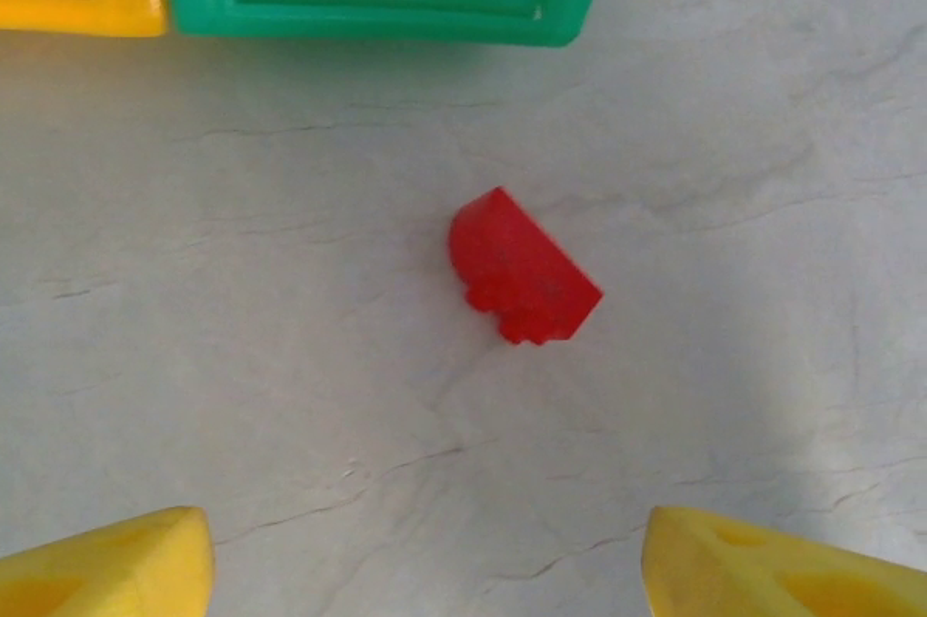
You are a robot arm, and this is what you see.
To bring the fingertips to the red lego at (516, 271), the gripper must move 2.7 centimetres to the right, 0.5 centimetres up and 9.7 centimetres forward.
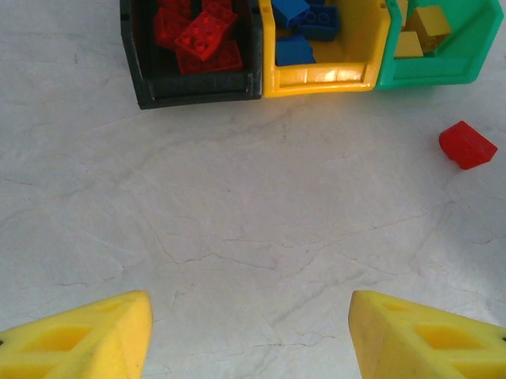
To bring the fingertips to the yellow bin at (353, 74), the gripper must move 10.7 centimetres to the right, 4.1 centimetres up and 26.4 centimetres forward.
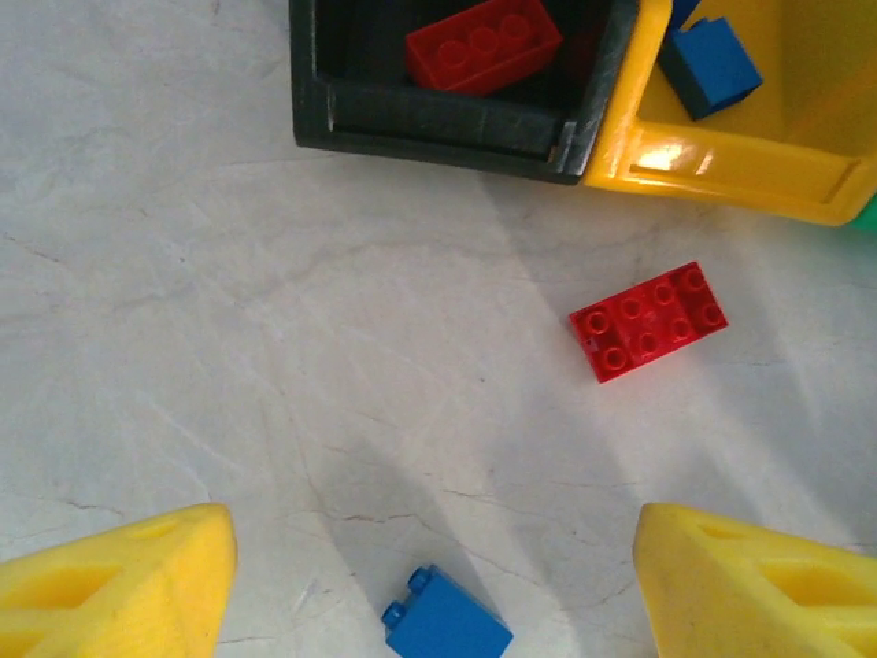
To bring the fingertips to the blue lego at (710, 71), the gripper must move 13.2 centimetres to the right, 7.2 centimetres up and 21.1 centimetres forward.
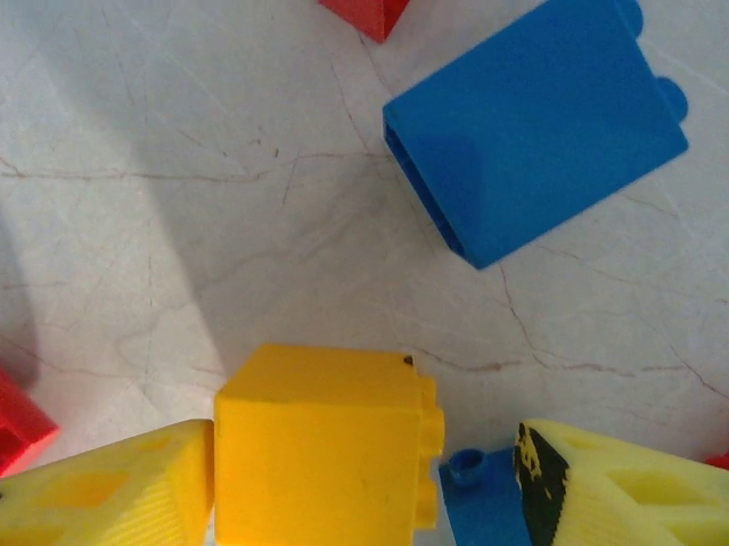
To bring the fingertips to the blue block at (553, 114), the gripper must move 2.9 centimetres to the right, 6.4 centimetres up and 0.7 centimetres forward.
